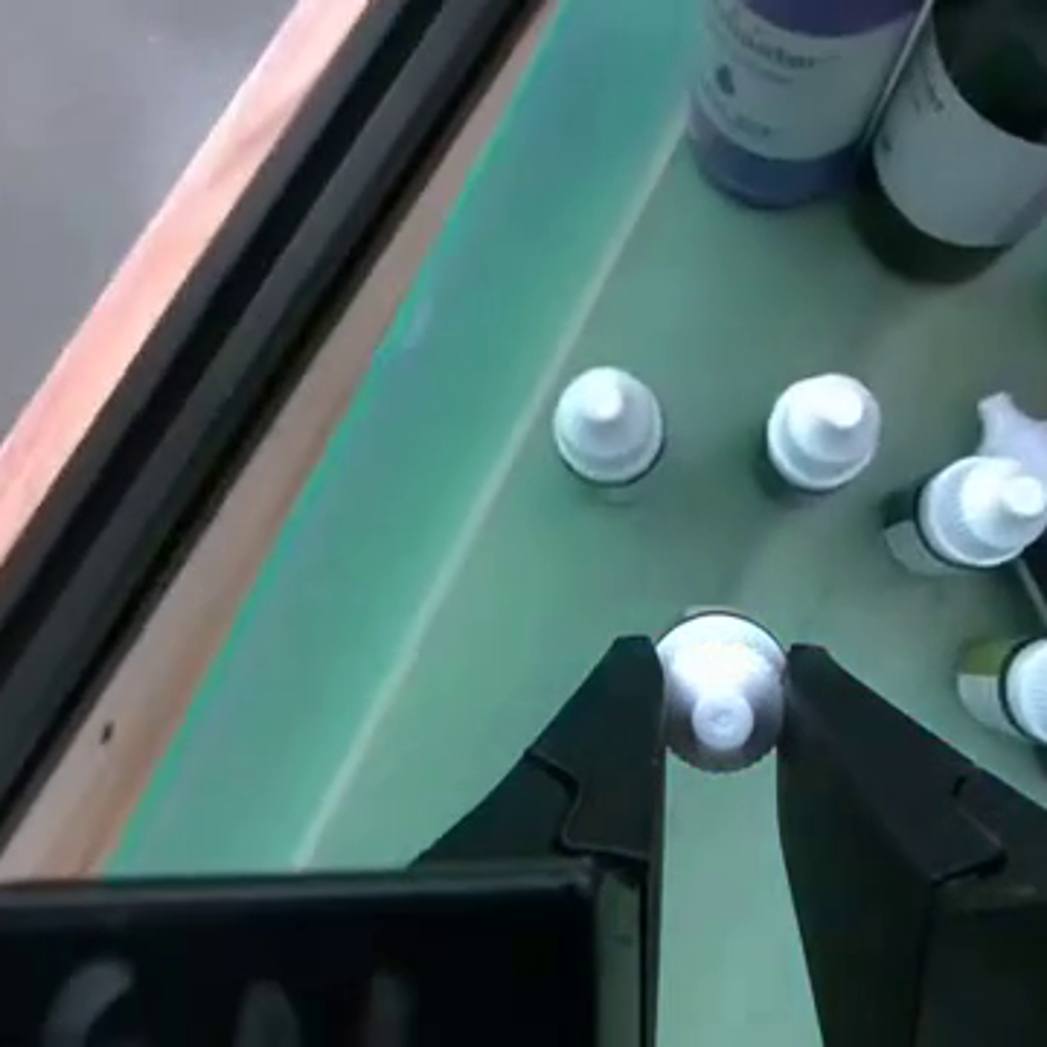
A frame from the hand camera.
What does the white bottle cap at x=609, y=420 measure across in cm? Just the number.
=> 1.7
i need the depth for the dark-bodied dropper bottle at x=1036, y=74
Answer in cm. Just the number.
=> 12.4
